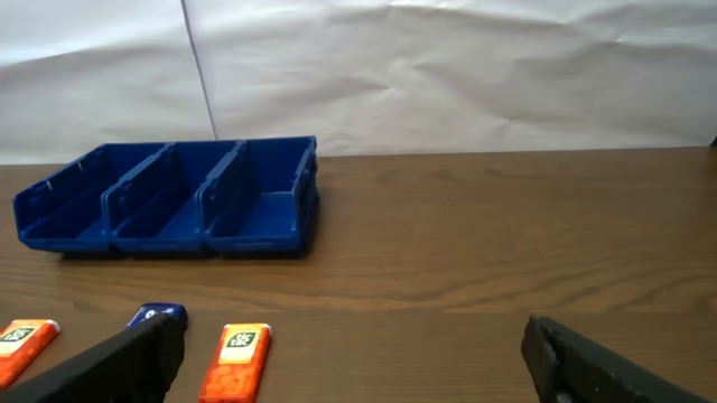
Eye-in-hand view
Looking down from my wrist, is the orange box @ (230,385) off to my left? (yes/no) Yes.
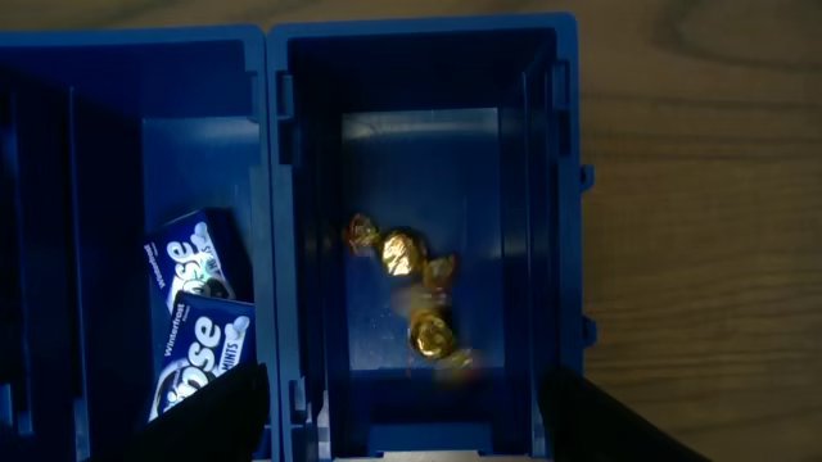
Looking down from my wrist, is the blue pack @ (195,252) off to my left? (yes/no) Yes.
